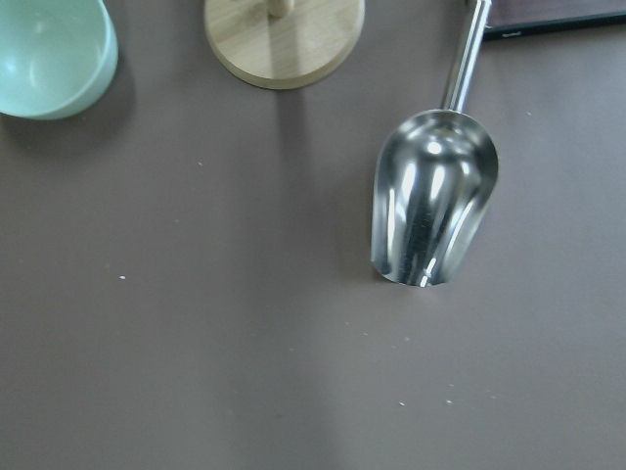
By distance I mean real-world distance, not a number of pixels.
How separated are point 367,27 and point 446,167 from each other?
0.15 meters

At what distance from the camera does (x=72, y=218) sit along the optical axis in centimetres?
42.2

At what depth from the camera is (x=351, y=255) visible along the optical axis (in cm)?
40.3

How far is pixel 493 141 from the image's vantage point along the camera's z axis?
1.326 ft

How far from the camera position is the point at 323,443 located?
15.34 inches

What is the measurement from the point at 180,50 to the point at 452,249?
31.1 cm

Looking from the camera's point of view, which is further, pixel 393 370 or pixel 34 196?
pixel 34 196

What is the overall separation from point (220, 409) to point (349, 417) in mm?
113

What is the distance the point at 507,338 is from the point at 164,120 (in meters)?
0.36

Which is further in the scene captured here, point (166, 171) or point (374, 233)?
point (166, 171)

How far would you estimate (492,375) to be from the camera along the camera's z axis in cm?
38.6

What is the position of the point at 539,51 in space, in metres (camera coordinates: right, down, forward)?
(0.204, -0.165, 0.408)

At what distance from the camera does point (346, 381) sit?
39.3cm

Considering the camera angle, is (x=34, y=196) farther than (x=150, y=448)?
Yes

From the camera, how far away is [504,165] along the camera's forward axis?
1.317ft

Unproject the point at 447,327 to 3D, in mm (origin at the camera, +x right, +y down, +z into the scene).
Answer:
(115, 81, 392)

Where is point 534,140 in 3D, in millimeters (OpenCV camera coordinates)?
(195, -83, 401)

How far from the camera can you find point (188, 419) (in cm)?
39.9

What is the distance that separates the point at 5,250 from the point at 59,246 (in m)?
0.05

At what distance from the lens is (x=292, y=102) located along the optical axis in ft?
1.38

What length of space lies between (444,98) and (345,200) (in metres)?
0.12
